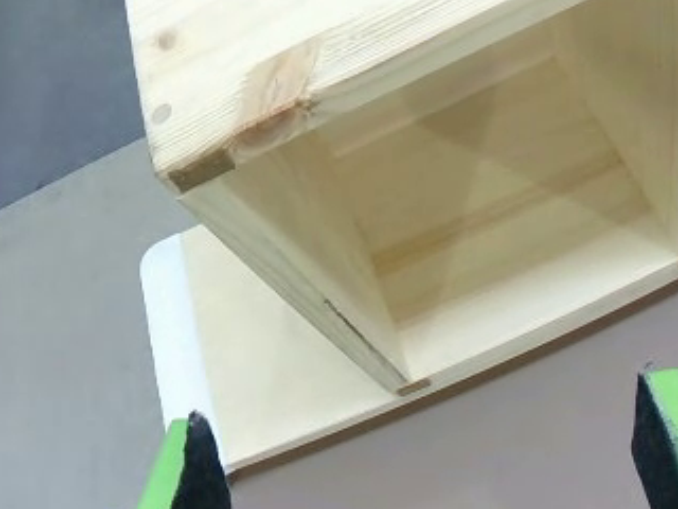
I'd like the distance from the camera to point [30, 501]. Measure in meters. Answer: Around 1.582 m.
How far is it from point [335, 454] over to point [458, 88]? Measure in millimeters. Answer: It's about 273 mm.
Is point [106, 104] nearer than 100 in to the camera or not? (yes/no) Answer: yes
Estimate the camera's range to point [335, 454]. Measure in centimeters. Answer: 53.0 cm or so.
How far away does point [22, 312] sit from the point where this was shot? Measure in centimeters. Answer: Around 182.1 cm.
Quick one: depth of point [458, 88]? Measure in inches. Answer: I'd estimate 20.8 in.
